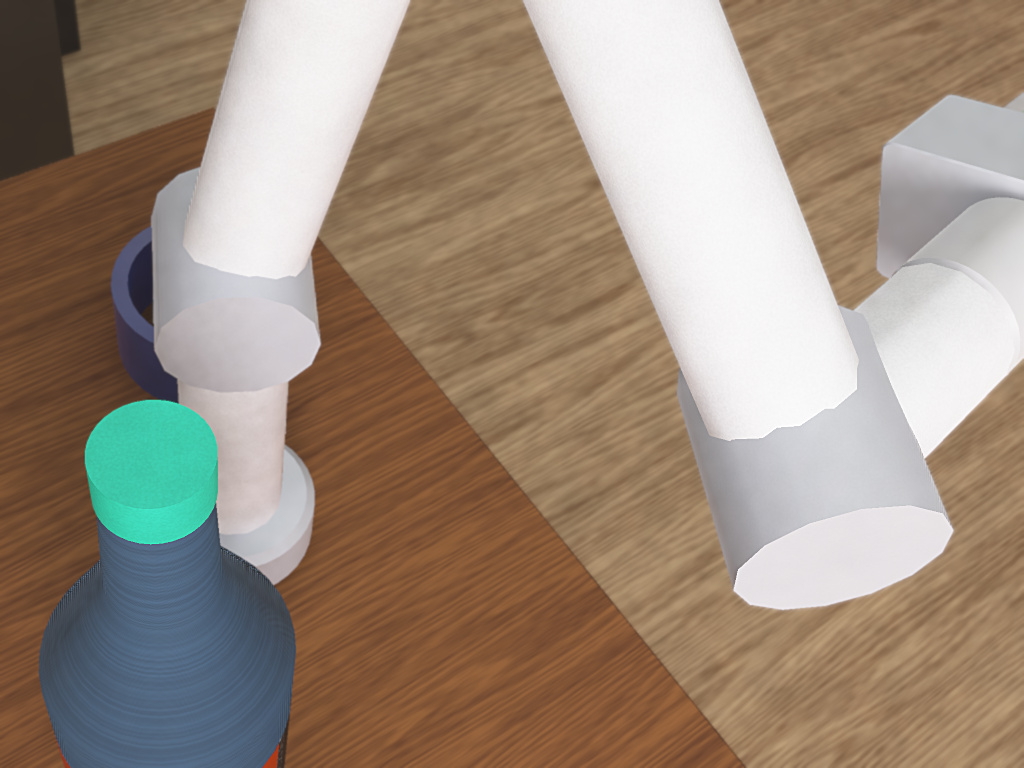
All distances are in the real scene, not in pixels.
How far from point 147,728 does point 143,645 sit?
0.102ft

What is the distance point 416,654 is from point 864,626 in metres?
1.12

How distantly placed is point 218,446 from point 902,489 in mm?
302

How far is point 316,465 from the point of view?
655 mm

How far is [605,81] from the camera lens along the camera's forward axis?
30.4 cm

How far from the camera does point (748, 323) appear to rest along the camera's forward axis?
0.32 m

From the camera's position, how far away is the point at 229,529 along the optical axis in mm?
582

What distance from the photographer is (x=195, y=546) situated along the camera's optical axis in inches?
12.53

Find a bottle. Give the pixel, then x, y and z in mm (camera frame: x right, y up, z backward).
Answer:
(165, 615), at (-91, -61, -337)

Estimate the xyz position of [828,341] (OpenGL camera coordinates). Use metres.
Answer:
(0.079, 0.011, -0.323)

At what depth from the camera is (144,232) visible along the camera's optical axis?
660 millimetres

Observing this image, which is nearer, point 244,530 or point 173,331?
point 173,331

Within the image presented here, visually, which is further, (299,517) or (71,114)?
(71,114)

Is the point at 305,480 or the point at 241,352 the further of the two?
the point at 305,480

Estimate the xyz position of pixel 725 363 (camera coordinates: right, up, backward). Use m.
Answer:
(0.053, 0.005, -0.322)

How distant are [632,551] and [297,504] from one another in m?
1.05

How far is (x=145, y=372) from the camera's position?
0.65 metres

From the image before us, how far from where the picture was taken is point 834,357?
32.4 centimetres
